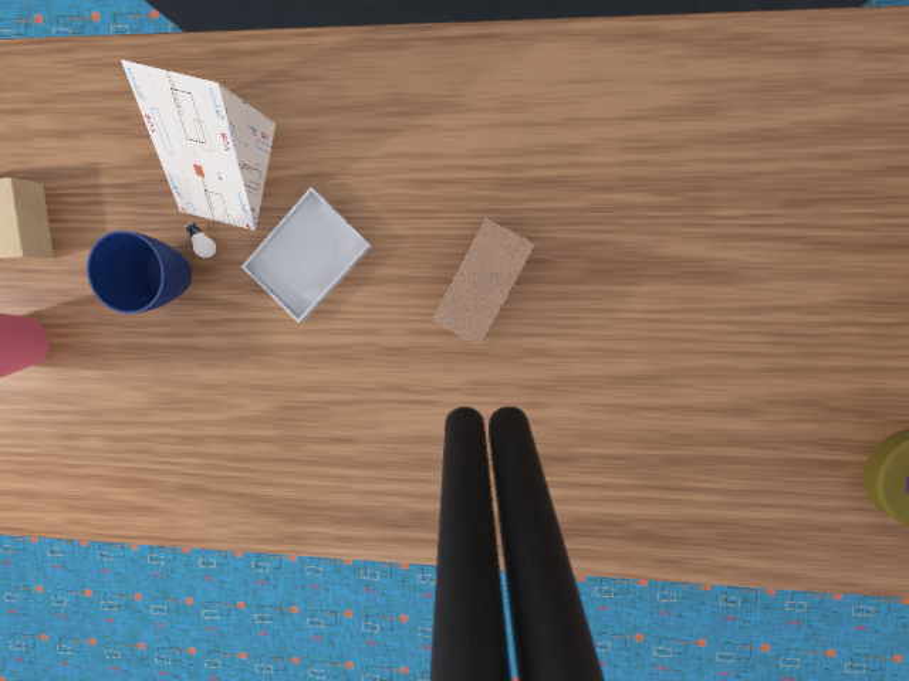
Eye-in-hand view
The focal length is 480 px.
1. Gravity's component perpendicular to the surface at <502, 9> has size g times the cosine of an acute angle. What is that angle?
About 90°.
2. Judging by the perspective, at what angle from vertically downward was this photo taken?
About 9°.
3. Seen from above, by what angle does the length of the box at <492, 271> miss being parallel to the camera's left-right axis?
About 62°.
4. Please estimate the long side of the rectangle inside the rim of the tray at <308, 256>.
About 100 millimetres.
